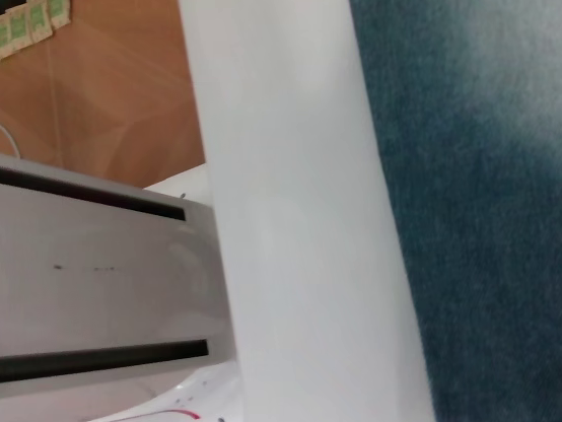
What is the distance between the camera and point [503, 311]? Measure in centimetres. 22.0
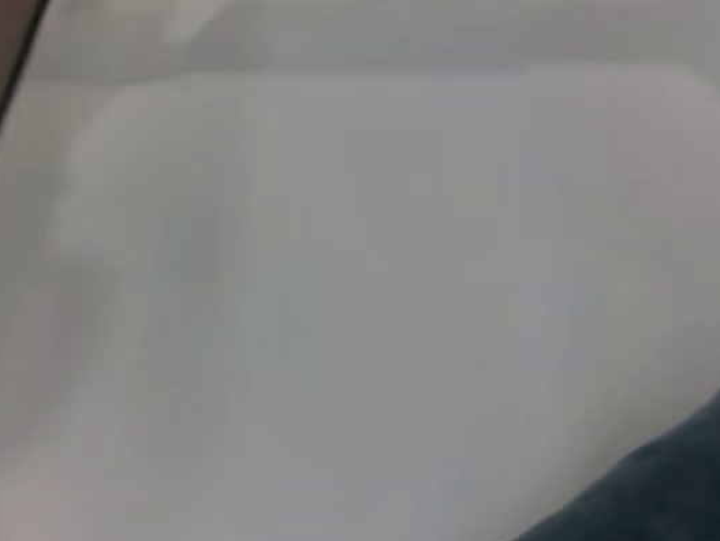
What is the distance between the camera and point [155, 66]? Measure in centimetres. 40.6
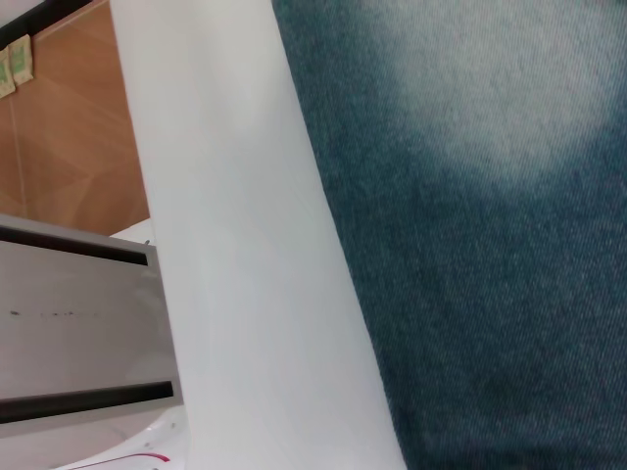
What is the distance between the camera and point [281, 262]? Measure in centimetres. 26.1
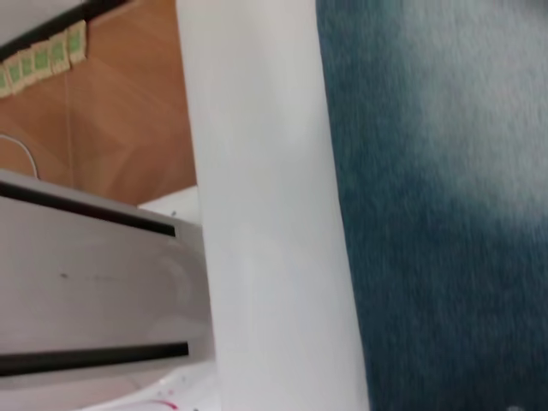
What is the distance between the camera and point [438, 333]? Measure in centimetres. 22.0
